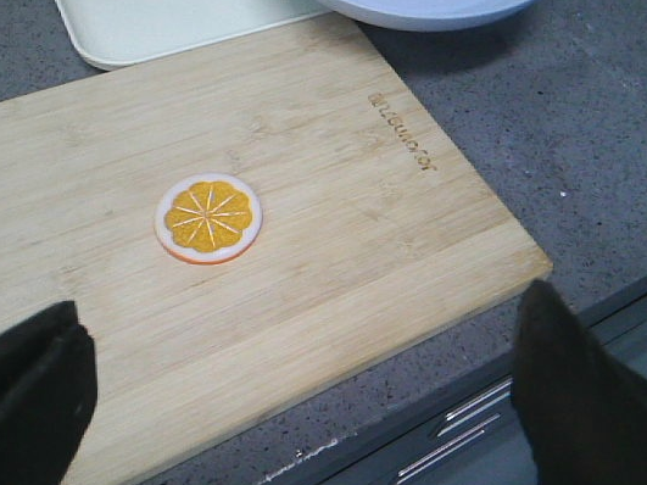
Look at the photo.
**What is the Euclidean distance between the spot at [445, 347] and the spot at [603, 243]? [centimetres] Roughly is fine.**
Roughly 12 centimetres in a straight line.

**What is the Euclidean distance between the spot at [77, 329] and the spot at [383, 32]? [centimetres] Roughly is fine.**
Roughly 40 centimetres in a straight line.

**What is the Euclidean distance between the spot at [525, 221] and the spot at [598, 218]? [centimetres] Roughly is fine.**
Roughly 4 centimetres in a straight line.

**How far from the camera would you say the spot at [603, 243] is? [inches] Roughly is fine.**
The camera is 14 inches from the spot at [603, 243].

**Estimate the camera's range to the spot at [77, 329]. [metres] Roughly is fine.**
I'd estimate 0.09 metres.

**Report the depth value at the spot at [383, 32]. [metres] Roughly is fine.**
Approximately 0.44 metres.

